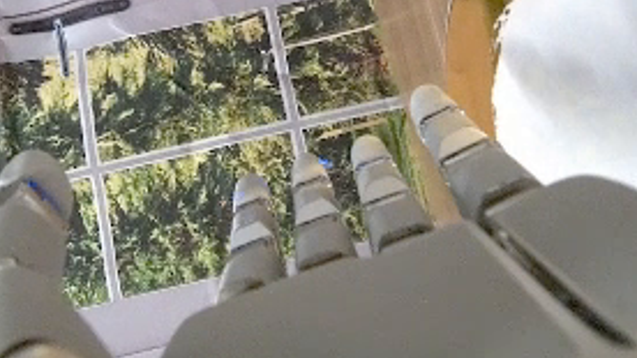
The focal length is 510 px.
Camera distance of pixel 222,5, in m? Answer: About 0.500 meters from the camera.
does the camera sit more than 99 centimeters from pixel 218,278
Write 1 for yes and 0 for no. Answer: 0
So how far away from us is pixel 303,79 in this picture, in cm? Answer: 51.0 centimeters from the camera.
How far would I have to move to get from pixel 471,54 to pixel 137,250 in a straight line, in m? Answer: It's about 0.368 meters.
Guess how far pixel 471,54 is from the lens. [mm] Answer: Around 230 millimeters.
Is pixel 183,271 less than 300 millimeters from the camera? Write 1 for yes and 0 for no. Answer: 0
